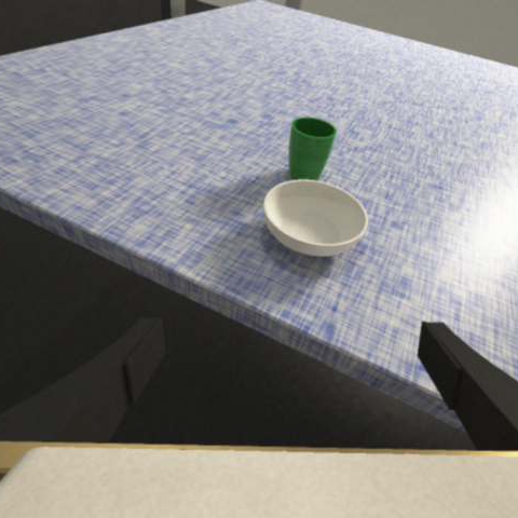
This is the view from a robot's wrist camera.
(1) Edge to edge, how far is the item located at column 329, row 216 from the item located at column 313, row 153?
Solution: approximately 3.9 cm
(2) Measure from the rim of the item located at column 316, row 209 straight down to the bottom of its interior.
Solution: approximately 2.8 cm
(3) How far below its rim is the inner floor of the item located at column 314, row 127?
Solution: approximately 6.1 cm
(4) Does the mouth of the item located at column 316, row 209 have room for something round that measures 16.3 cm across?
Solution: no
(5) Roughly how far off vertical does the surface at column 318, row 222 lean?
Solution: approximately 90 degrees
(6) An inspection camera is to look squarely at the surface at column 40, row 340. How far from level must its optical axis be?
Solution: approximately 90 degrees
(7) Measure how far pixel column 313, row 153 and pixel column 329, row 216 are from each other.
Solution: approximately 7.7 cm
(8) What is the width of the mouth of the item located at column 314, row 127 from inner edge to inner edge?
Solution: approximately 4.8 cm
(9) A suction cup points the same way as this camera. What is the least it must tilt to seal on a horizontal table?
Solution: approximately 45 degrees
